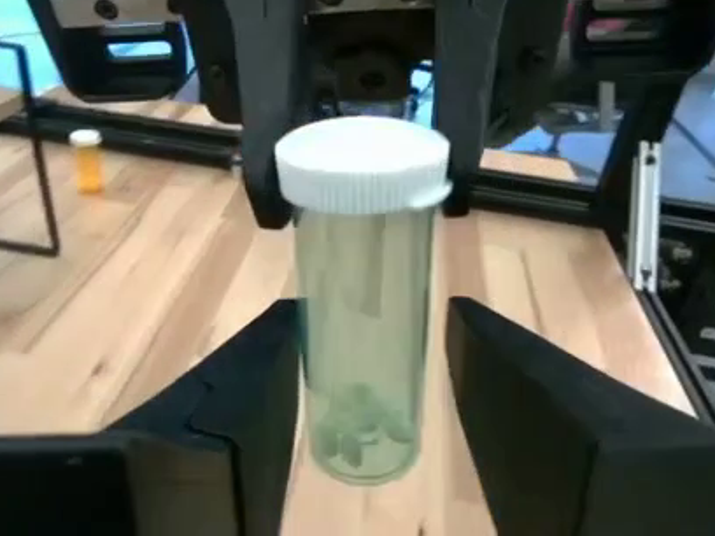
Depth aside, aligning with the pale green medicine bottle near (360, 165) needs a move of 0.5 centimeters to the left and 3.7 centimeters up.
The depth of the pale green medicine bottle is 7.8 centimeters.
